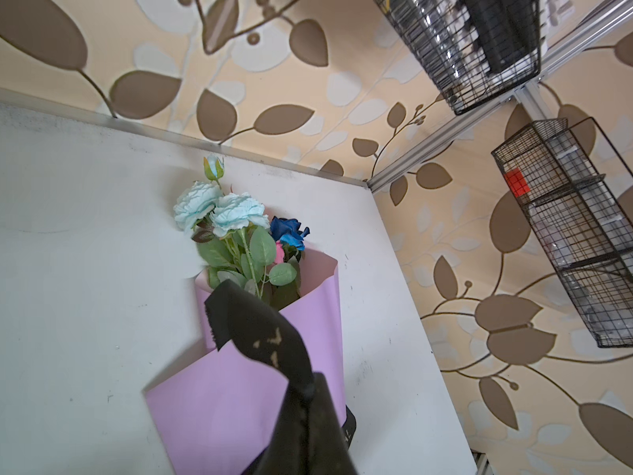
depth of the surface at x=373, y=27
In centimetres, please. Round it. 39 centimetres
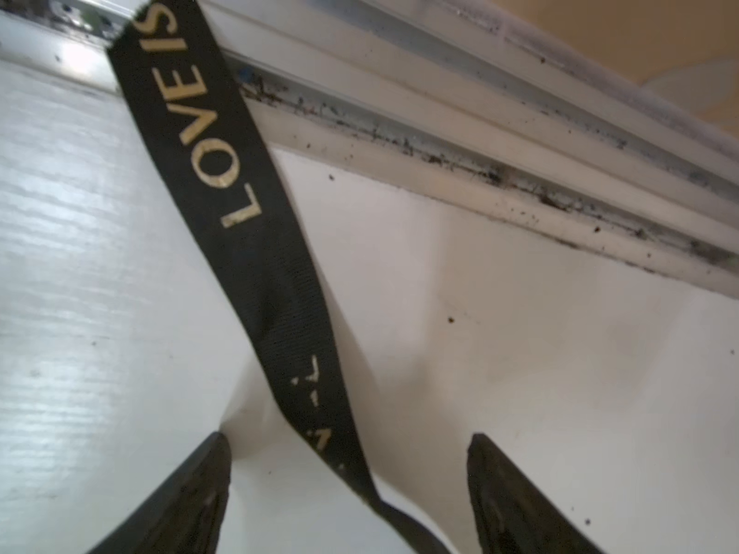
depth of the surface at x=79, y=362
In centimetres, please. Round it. 8 centimetres
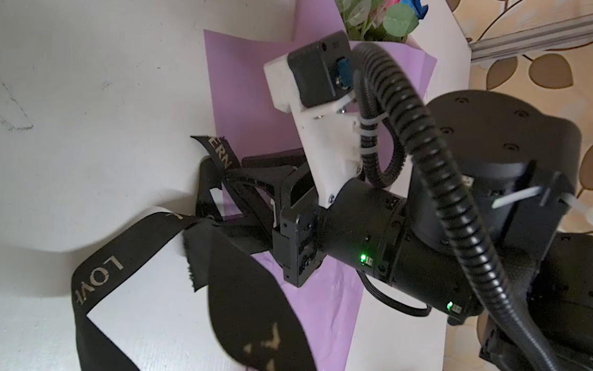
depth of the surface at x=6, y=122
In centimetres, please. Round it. 20 centimetres
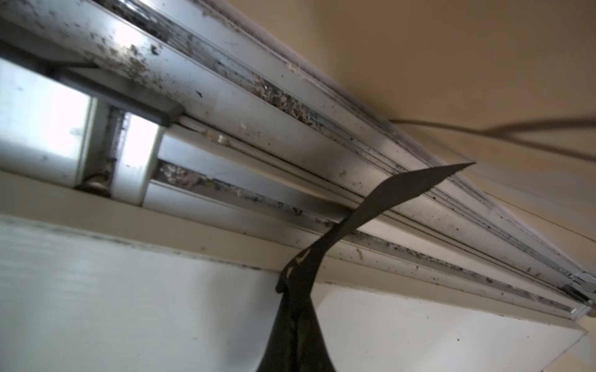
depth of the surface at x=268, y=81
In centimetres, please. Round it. 10 centimetres
